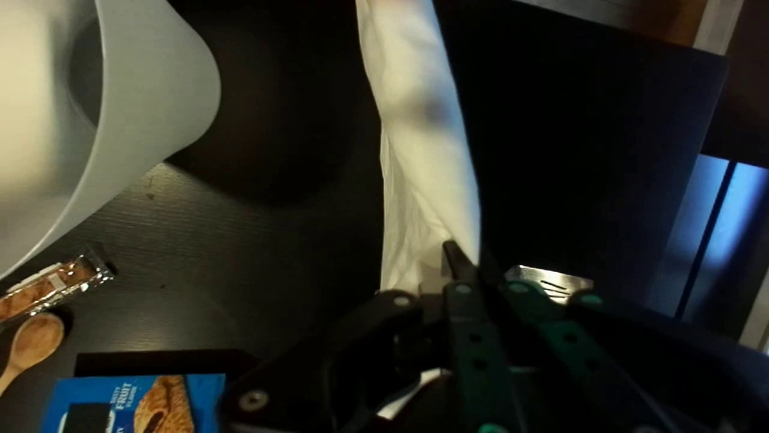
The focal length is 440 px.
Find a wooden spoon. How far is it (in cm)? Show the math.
Position in the image: (38, 337)
Endpoints: (14, 338), (36, 364)
Size in the image = √((36 - 14)² + (364 - 338)²) = 34 px
True size ≈ 4.1 cm
Depth = focal length · true size / size in the image = 440 · 4.1 / 34 = 53.1 cm
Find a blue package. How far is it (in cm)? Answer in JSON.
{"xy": [153, 402], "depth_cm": 53.3}
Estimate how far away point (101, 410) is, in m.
0.526
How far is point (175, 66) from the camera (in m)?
0.312
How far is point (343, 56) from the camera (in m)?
0.519
